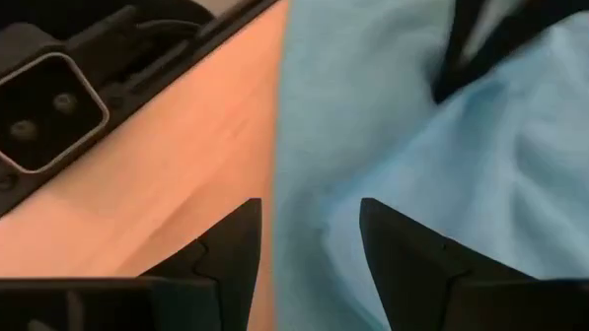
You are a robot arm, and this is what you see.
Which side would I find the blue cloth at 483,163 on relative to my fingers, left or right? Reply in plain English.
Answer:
I'd say right.
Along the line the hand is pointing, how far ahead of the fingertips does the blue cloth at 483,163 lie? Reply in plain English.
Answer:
Roughly 53 mm.
